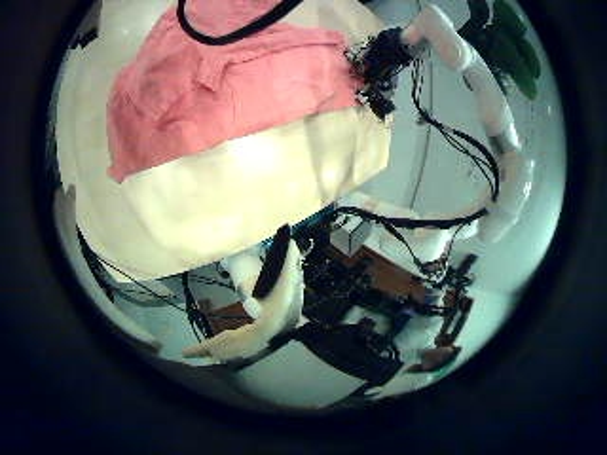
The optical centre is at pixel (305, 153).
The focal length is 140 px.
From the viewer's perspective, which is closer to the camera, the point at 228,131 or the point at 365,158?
the point at 228,131

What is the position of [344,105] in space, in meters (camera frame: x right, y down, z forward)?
(0.116, -0.146, 0.413)

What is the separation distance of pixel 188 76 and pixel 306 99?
0.227 meters

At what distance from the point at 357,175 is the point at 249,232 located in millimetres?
434

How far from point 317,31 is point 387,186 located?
4.476 feet

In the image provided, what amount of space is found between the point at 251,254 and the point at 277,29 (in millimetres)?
529

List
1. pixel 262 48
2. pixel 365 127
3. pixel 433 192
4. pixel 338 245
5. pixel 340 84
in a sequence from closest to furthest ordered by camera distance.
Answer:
pixel 262 48 < pixel 340 84 < pixel 365 127 < pixel 433 192 < pixel 338 245

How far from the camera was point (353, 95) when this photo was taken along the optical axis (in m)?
0.429

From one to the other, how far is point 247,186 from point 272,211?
3.84 inches

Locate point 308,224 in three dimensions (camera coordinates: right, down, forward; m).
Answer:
(0.009, 0.266, 0.504)

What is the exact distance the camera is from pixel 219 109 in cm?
19.1

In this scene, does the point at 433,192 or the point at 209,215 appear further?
the point at 433,192

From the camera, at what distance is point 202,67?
0.141 meters

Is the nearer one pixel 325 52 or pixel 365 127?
pixel 325 52

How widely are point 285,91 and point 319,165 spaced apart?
0.726 ft

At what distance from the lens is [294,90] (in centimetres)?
28.7

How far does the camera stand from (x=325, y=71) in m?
0.339

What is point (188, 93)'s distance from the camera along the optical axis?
159 millimetres

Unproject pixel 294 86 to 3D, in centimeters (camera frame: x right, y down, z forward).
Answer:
(-2.3, -14.4, 28.9)

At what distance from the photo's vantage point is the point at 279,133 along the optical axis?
1.002 feet

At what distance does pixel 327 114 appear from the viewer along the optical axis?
0.380m

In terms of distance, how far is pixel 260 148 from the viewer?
0.939 feet

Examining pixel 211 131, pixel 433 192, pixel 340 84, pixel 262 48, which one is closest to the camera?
pixel 211 131
